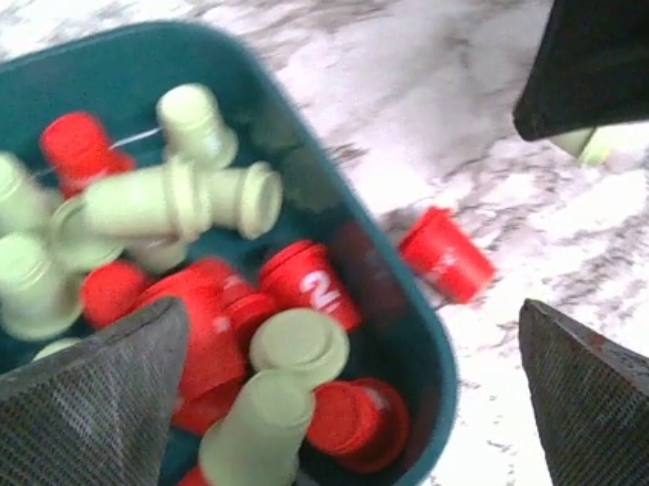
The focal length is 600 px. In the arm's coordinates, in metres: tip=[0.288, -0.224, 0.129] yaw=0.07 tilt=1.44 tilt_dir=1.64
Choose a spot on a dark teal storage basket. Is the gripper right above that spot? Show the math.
Dark teal storage basket: pixel (110, 75)
Where the gripper would land: (324, 404)
Error right in the image ≈ -0.109 m
Error up in the image ≈ 0.158 m
Image right, in the arm's axes = (cos(yaw), sin(yaw)) = (cos(0.07), sin(0.07)) = (0.998, 0.070)
Image up, in the arm's axes = (-sin(yaw), cos(yaw)) = (-0.070, 0.998)
Move = error right · image right + error up · image up = -0.109 · (0.998, 0.070) + 0.158 · (-0.070, 0.998) = (-0.120, 0.150) m
New position = tip + move = (0.288, -0.224) + (-0.120, 0.150) = (0.168, -0.074) m
Distance to move = √((-0.120)² + 0.150²) = 0.192 m
Lined up (within 0.02 m)? 0.192 ≥ 0.02, so no
